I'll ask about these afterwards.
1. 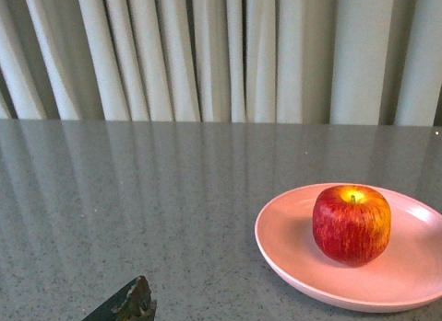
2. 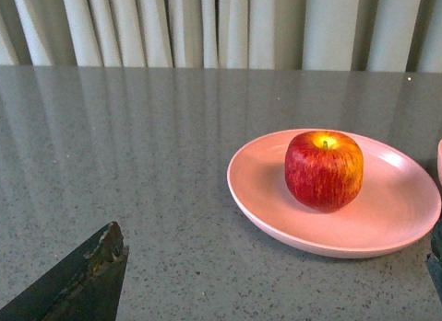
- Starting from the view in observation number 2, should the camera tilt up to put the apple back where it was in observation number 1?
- yes
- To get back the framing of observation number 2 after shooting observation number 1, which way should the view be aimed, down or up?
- down
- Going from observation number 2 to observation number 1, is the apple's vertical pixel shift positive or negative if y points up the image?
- negative
